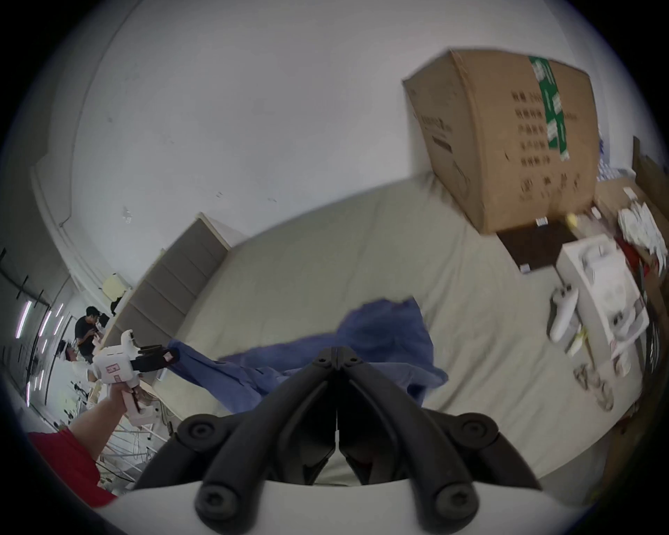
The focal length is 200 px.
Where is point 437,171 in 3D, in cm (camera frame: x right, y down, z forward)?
(48.0, -44.8, 77.1)

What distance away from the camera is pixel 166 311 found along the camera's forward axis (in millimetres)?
859

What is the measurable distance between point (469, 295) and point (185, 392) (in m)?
0.96

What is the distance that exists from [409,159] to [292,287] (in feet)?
2.75

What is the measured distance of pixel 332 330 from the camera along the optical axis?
46.6 cm

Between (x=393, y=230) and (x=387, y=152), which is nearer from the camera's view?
(x=393, y=230)

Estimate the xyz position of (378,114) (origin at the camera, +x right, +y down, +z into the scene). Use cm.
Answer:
(20.7, -72.2, 73.5)

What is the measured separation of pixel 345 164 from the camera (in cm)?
94.3

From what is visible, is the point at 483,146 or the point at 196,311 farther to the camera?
the point at 196,311

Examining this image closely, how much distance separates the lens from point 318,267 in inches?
26.89

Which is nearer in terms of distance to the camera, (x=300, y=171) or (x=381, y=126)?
(x=381, y=126)

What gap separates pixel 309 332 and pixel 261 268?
50.9 cm

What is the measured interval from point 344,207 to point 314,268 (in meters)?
0.43

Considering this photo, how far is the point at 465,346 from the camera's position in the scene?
299mm

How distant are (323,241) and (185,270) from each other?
3.128ft

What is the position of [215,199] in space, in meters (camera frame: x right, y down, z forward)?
(-0.826, -0.476, 1.166)

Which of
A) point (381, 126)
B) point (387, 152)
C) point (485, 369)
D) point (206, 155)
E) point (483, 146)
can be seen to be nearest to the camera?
point (485, 369)

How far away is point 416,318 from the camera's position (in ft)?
1.25

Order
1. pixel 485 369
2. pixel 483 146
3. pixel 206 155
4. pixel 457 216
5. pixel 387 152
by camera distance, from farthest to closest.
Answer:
pixel 206 155 > pixel 387 152 > pixel 457 216 > pixel 483 146 > pixel 485 369

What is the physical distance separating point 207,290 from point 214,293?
0.13m

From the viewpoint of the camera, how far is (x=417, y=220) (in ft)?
2.07

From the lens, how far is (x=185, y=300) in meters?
0.99

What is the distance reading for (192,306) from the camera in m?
1.00
